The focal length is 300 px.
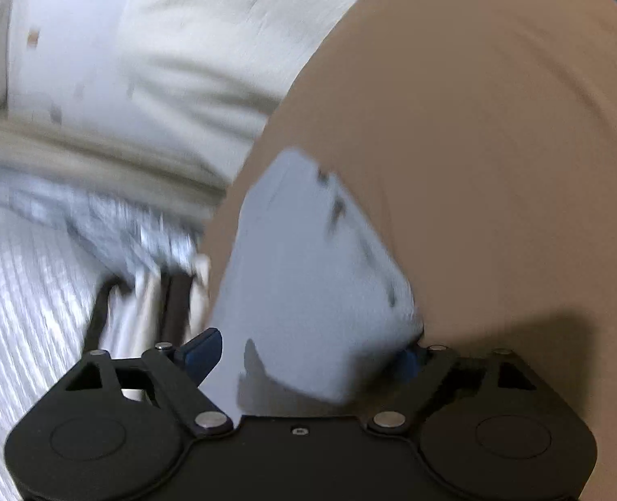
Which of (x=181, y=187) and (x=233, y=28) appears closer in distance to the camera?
(x=233, y=28)

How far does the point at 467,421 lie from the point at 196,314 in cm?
53.1

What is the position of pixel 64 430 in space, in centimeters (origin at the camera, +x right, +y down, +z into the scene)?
(-5.0, 3.6, 3.8)

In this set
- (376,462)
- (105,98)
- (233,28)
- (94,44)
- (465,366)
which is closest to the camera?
(376,462)

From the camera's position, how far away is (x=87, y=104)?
39.73 inches

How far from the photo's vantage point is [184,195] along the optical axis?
3.946ft

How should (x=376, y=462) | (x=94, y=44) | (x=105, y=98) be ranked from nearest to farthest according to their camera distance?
1. (x=376, y=462)
2. (x=94, y=44)
3. (x=105, y=98)

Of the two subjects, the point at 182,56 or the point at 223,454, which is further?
the point at 182,56

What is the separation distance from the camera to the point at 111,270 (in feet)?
3.296

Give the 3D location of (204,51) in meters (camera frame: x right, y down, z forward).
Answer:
(-0.241, -0.477, 0.580)

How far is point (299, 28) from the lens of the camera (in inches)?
21.36

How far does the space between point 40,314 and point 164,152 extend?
868 mm

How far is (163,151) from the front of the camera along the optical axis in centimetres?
121.9

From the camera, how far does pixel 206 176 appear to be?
1.252 m

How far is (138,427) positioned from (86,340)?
41.01 inches

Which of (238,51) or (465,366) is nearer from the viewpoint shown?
(465,366)

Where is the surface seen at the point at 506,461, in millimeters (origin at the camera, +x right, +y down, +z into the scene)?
(37, 38, 37)

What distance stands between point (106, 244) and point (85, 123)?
0.650m

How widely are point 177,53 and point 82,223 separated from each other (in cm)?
87.5

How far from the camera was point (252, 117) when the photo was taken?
0.770m

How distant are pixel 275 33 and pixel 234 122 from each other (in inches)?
11.77

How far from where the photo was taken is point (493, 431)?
4.6 cm

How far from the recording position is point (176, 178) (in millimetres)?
1211
